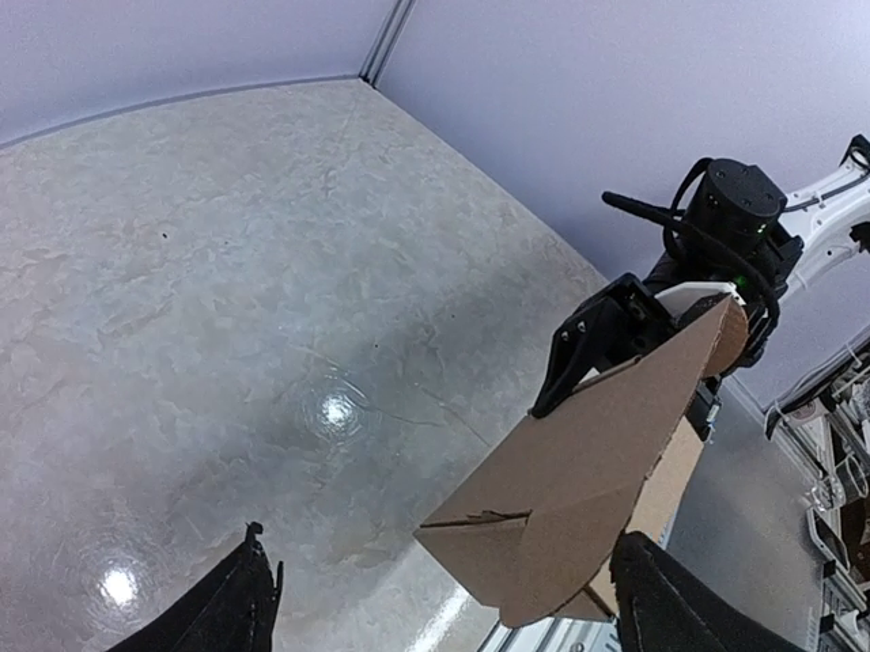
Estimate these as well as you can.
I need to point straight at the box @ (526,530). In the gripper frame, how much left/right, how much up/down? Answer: right 1.2 in / down 1.7 in
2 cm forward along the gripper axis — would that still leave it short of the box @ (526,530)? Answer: yes
